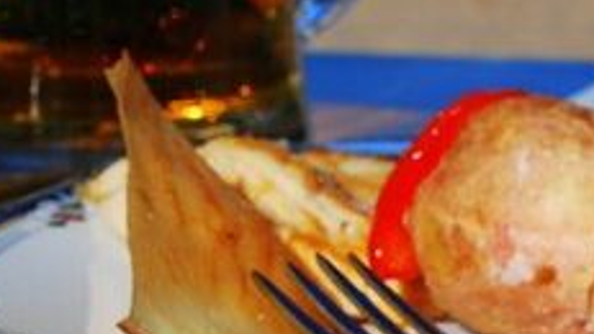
- Need to know if the point at <201, 237> is further from the camera than the point at <21, 68>. Write 1 for yes and 0 for no.
- 0
- What's the 3D distance the point at <21, 68> to the red tomato slice @ <410, 181>? (Unit: meters)
- 0.134 meters
- Which is nearer in depth, the point at <474, 247> or the point at <225, 73>?
- The point at <474, 247>
- camera to the red tomato slice distance pls
(Unit: meters)
- 1.028 meters
